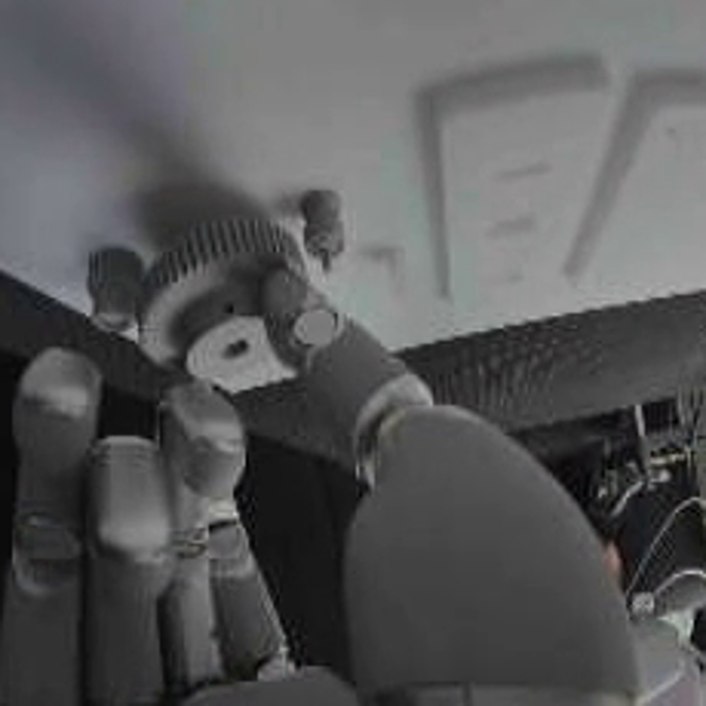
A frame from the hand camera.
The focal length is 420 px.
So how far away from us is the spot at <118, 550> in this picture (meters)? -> 0.072 meters.
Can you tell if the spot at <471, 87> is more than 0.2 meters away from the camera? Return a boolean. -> False
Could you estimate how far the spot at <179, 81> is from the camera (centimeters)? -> 8.8 centimeters.
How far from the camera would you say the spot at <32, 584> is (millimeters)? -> 68 millimeters.
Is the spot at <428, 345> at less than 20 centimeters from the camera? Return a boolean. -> False
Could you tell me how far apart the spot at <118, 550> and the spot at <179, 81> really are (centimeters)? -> 8.8 centimeters.
